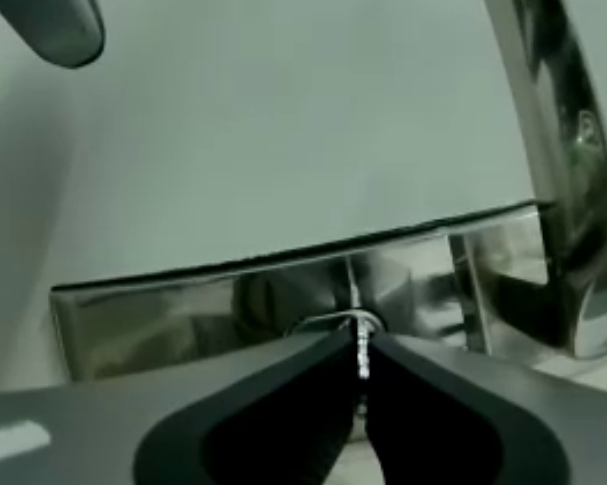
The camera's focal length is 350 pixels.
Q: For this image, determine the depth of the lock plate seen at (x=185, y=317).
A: Maybe 15.0 cm.
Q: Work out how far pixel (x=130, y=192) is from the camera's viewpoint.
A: Close to 15.4 cm.
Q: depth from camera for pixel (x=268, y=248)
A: Looks like 14.9 cm.
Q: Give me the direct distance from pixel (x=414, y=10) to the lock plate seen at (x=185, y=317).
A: Straight line: 17.4 cm.
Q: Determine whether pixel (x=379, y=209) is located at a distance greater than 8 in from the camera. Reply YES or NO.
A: NO
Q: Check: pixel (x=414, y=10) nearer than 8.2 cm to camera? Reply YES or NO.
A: NO
